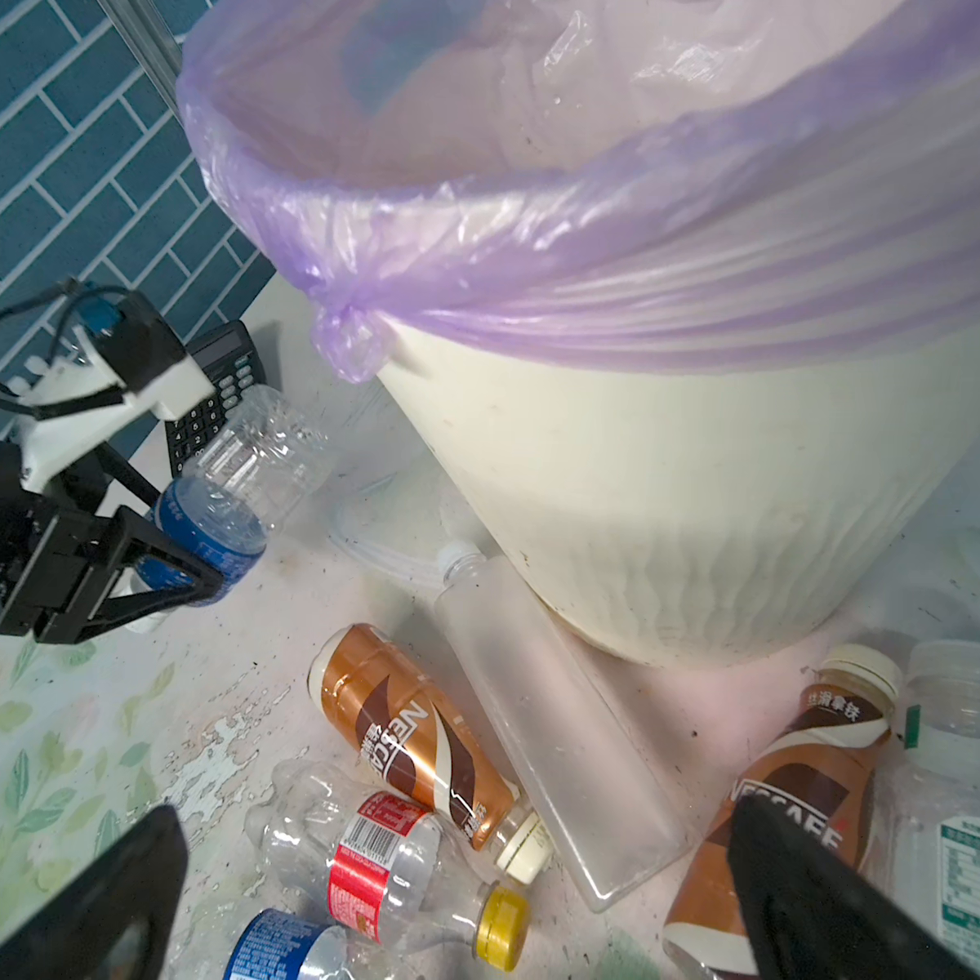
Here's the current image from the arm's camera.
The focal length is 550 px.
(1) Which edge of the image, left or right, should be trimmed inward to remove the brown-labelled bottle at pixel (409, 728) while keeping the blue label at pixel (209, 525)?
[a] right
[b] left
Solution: a
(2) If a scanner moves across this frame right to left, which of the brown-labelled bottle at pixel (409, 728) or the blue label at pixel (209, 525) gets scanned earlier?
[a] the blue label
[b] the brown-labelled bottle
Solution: b
